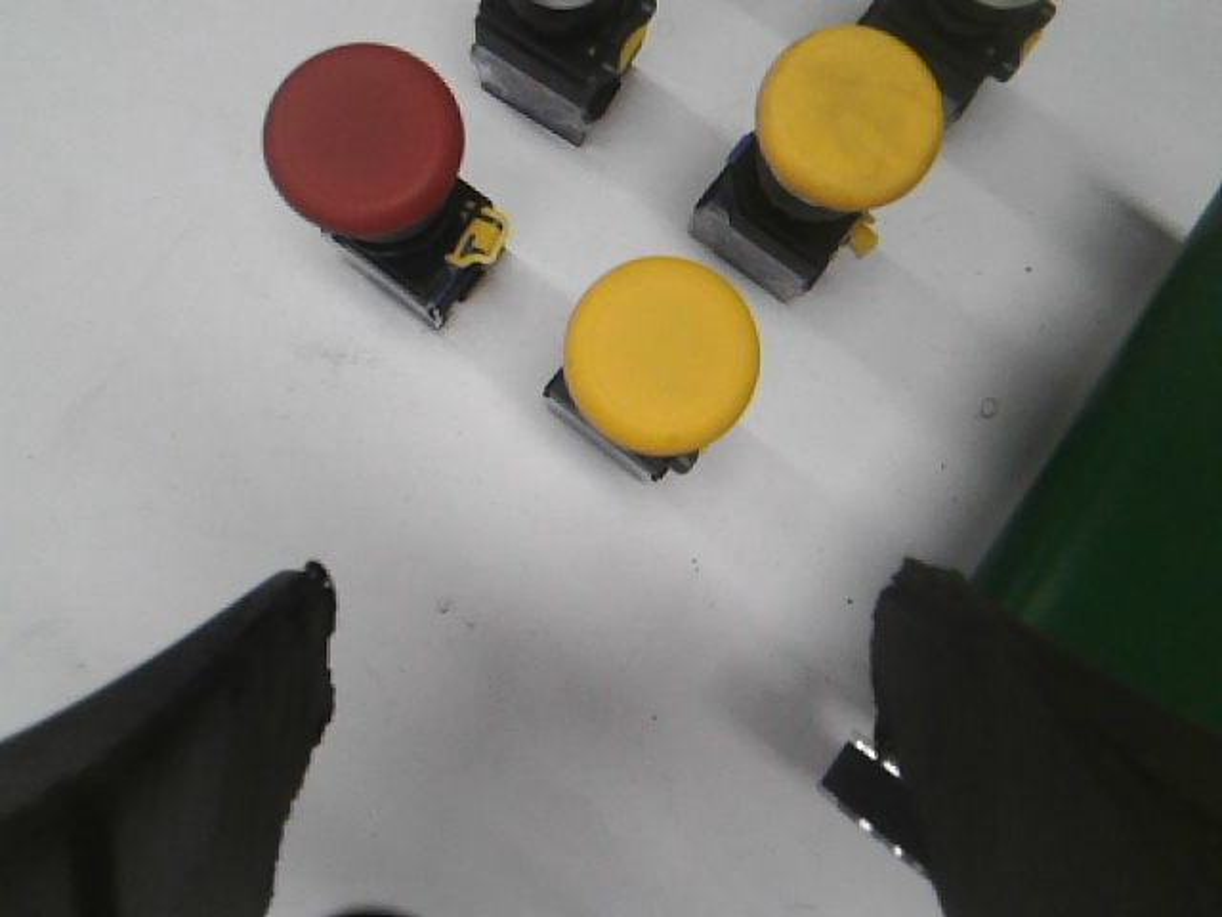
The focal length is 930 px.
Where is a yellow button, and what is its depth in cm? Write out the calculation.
Location: (663, 339)
Opposite edges: (593, 425), (731, 287)
Size in pixels = sqrt((731 - 593)^2 + (425 - 287)^2) = 195 px
Physical size: about 3.8 cm
Distance from the camera = focal length * physical size / size in pixels = 930 * 3.8 / 195 = 18.1 cm
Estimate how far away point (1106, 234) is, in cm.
26.8
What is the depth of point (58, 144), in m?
0.251
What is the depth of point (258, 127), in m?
0.255
